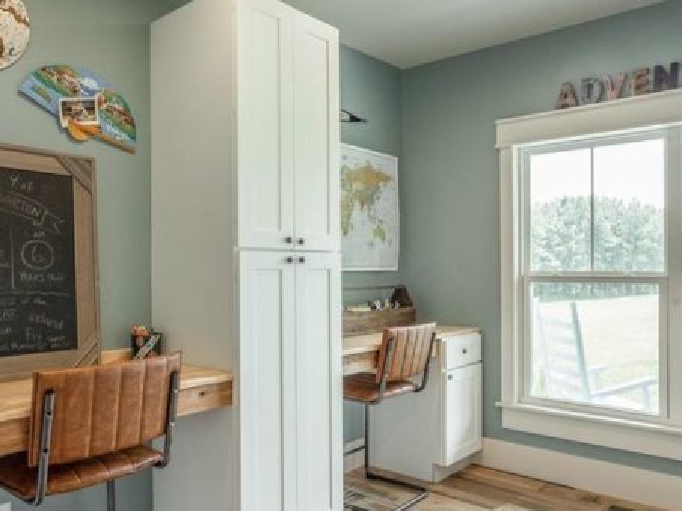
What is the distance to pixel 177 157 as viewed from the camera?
2.49 m

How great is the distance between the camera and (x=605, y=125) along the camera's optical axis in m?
3.14

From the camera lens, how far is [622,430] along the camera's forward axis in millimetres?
3065

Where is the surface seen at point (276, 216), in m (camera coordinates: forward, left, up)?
(2.40, 0.26, 0.16)

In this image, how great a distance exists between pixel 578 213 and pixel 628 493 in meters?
1.56

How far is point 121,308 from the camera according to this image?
97.3 inches

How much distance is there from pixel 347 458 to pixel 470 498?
0.78m

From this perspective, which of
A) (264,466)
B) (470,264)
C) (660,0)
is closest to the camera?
(264,466)

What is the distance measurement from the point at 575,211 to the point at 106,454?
272 centimetres

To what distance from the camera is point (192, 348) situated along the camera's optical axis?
7.85 ft

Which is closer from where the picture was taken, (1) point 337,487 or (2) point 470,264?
(1) point 337,487

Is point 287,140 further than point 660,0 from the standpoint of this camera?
No

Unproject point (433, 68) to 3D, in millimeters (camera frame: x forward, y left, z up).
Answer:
(3911, -624, 1245)

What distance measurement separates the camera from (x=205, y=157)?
7.75ft

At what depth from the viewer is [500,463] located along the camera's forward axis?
352cm

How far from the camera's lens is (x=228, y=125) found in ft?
7.44

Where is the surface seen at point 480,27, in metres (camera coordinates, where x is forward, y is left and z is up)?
(3.35, -0.80, 1.30)

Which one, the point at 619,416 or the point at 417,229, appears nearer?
the point at 619,416

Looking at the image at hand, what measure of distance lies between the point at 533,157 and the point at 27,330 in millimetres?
2820

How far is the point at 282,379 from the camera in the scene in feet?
7.86

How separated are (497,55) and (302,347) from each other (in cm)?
228

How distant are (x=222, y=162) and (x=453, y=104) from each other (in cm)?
203

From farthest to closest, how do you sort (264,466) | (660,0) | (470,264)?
(470,264) > (660,0) > (264,466)
